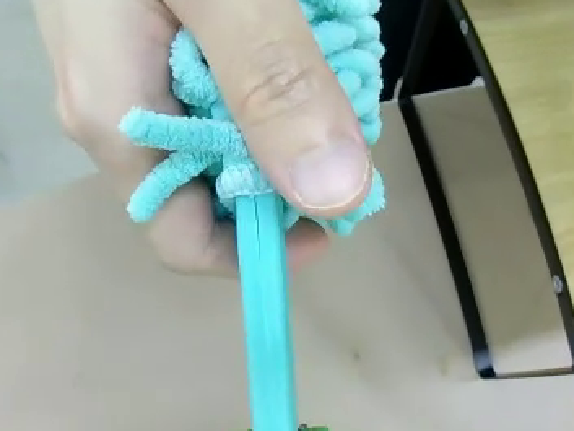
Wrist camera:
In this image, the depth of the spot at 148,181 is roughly 125 millimeters.
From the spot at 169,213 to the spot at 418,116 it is 328 millimeters.
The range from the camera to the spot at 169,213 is 130 millimeters.
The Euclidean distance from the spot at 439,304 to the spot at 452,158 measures 107 millimeters.
